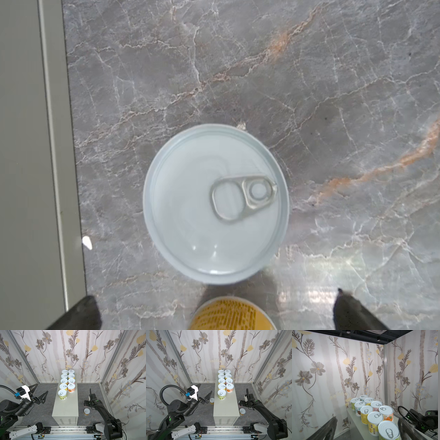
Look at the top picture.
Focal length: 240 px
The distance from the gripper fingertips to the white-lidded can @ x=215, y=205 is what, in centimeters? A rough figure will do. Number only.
5
